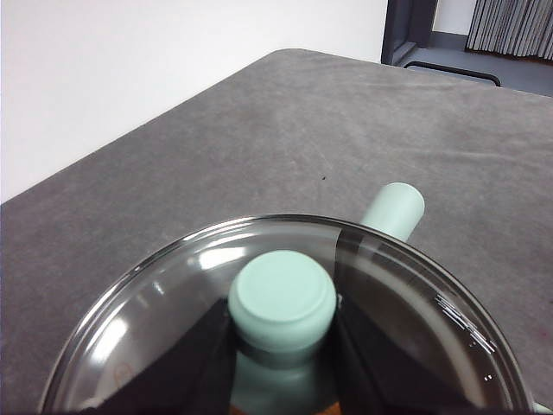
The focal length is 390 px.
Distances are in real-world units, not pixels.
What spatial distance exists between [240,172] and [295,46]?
0.493 meters

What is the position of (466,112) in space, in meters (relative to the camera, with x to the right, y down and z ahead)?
(0.271, -0.141, 0.585)

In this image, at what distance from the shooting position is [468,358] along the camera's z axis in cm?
14.5

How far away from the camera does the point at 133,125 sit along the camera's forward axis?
563 millimetres

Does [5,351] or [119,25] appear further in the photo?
[119,25]

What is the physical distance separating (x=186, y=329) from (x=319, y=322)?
0.284 feet

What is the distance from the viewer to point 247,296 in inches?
4.21

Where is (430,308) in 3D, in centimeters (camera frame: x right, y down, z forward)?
(6.0, 4.1, 16.0)

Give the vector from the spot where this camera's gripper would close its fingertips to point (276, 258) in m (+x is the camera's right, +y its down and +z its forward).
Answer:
(-0.003, -0.014, -0.005)

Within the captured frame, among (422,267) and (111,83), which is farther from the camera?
(111,83)

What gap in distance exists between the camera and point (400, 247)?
0.178 meters

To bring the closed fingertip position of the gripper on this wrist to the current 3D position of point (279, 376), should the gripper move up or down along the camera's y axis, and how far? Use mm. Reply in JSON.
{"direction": "down", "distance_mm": 18}

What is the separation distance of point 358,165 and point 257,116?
18.7 cm

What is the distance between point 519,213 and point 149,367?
1.426ft

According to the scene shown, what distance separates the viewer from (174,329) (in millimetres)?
166

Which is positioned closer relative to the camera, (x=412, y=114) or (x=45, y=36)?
(x=45, y=36)

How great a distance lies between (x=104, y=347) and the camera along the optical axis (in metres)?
0.149

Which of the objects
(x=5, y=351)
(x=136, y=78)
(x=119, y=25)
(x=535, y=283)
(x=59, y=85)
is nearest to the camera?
(x=5, y=351)

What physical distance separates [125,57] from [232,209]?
26.5 centimetres

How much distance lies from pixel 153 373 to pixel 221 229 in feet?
0.375

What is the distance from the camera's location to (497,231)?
15.56 inches

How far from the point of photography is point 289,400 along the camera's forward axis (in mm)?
110

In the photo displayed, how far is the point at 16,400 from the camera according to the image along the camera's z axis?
27.5 centimetres

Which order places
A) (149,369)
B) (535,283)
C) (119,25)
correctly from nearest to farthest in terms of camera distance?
1. (149,369)
2. (535,283)
3. (119,25)

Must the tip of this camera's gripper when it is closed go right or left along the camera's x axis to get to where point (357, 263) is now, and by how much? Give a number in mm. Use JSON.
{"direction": "right", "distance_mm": 34}

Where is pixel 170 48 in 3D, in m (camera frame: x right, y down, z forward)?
(-0.164, -0.232, 0.574)

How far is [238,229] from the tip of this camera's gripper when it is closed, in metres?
0.076
